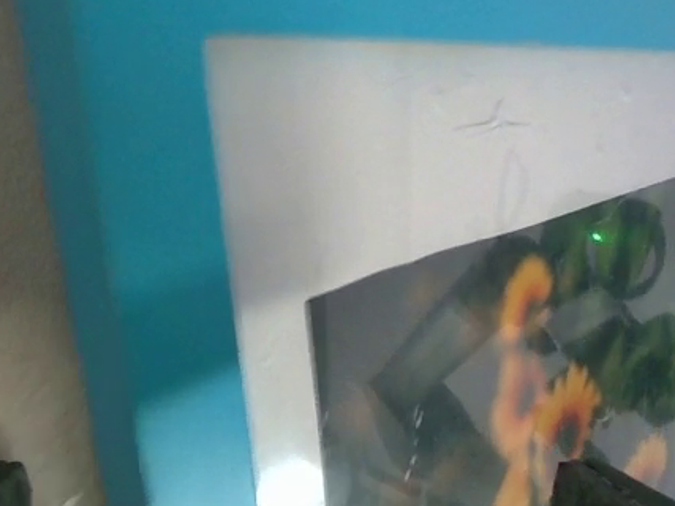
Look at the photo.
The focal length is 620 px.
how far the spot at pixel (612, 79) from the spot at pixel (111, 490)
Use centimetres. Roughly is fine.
20
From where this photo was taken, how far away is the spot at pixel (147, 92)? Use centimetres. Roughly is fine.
9
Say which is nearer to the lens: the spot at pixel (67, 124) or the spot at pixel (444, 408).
spot at pixel (67, 124)
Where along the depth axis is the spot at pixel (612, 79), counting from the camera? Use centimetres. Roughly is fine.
21
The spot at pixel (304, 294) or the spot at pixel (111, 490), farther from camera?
spot at pixel (304, 294)
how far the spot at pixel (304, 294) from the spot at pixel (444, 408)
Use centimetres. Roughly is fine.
6
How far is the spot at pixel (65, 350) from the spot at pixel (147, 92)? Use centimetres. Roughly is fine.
4
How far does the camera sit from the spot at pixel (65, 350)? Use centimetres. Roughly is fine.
10
